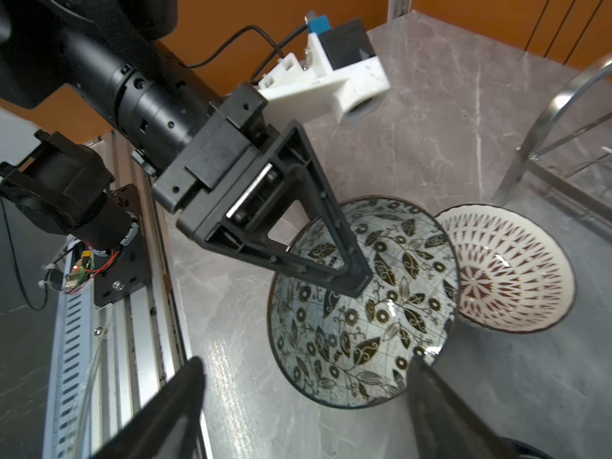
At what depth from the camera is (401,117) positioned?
44.0 centimetres

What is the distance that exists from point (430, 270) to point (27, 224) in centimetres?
61.3

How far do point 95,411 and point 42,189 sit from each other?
218mm

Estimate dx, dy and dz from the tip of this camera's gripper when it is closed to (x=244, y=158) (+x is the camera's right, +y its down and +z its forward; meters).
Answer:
(-0.028, -0.078, 0.019)

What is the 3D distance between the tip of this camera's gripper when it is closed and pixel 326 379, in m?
0.073

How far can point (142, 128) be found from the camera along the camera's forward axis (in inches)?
5.66

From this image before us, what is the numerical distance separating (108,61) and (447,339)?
244 mm

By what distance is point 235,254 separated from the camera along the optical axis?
11.7 centimetres

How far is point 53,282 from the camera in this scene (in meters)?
0.363

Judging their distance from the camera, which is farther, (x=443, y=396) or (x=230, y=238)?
(x=230, y=238)

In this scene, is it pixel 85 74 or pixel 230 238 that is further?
pixel 85 74

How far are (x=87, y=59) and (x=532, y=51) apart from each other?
70.8 cm

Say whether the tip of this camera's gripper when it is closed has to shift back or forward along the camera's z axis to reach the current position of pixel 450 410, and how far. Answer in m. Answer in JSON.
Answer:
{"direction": "back", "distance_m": 0.025}

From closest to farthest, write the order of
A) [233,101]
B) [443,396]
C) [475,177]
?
[443,396] < [233,101] < [475,177]

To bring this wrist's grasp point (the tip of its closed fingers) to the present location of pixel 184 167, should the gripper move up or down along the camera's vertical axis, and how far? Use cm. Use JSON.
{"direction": "up", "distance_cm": 7.5}

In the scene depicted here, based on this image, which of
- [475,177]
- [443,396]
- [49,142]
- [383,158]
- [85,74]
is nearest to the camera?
[443,396]

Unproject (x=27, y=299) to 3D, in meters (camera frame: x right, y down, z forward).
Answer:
(-0.382, 0.089, 0.352)

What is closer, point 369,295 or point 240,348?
point 369,295

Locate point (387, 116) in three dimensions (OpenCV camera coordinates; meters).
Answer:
(0.142, -0.185, 0.446)

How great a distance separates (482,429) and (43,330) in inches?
18.21

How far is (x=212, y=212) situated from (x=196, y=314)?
0.770 feet

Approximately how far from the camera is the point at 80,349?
11.94 inches

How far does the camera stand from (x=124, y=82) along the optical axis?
13.6cm

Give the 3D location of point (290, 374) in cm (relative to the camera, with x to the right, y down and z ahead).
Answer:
(-0.9, 7.6, 14.7)

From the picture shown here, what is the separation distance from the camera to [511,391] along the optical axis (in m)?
0.222

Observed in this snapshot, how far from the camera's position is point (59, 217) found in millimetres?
289

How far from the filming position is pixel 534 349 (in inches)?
9.26
